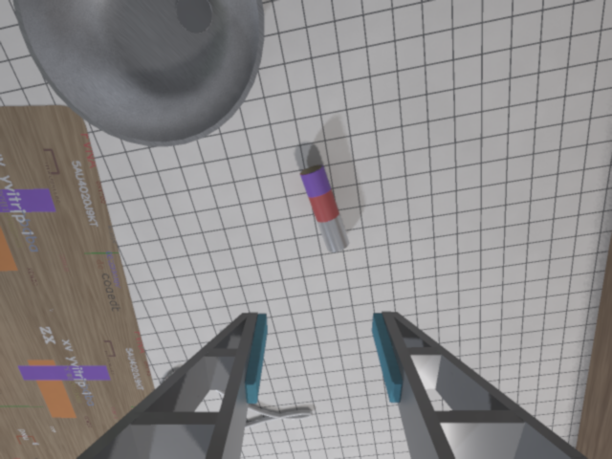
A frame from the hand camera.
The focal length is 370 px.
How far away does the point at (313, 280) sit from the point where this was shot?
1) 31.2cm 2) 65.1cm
1
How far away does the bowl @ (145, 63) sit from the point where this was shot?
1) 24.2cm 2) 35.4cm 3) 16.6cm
1
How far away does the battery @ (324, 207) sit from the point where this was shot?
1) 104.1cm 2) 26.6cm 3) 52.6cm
2
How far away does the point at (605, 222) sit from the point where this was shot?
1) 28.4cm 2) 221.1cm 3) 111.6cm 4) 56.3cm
1
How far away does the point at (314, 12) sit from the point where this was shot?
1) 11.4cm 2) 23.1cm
2
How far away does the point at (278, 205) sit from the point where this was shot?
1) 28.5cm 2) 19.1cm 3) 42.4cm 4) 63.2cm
1
